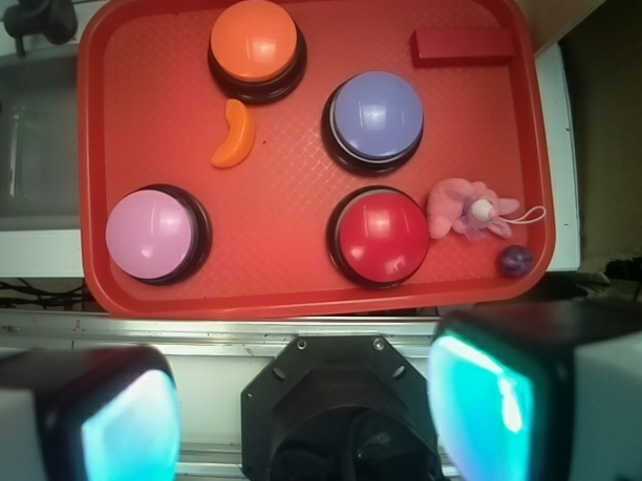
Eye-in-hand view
In the real scene, the spot at 122,236 and the red tray near 294,269 are separated by 14.2 centimeters, point to point.
The range from the camera to the orange button near 256,43 is 27.0 centimeters.
The z-distance from the camera to the red tray near 294,269 is 30.4 centimeters.
In camera coordinates, the spot at 122,236 has a depth of 26.2 centimeters.
The distance between the lens and the spot at 275,61 is 27.2 centimeters.
The estimated depth of the small glossy orange crescent near 235,135 from the camera is 28.9 centimeters.
The z-distance from the camera to the spot at 489,262 is 31.3 centimeters.
